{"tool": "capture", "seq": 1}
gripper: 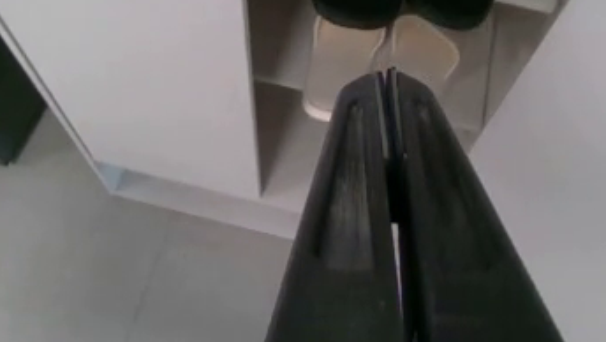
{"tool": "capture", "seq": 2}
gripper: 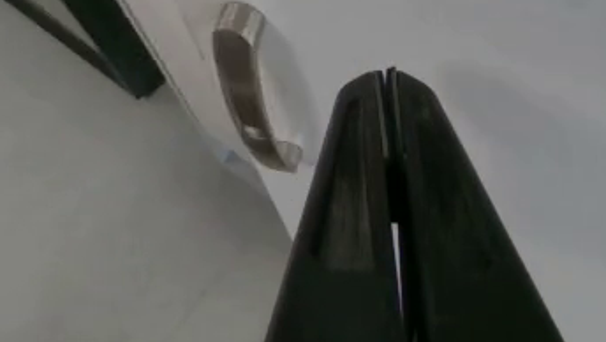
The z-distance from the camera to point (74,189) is one hundred nine centimetres.
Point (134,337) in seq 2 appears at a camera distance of ninety-eight centimetres.
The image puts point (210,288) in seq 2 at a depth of ninety-nine centimetres.
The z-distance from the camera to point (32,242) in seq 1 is one hundred thirteen centimetres.
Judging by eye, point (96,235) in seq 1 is one hundred thirteen centimetres from the camera.
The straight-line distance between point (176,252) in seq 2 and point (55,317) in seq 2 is twenty-two centimetres.
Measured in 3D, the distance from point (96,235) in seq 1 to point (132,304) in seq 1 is fifteen centimetres.
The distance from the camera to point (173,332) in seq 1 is one hundred six centimetres.
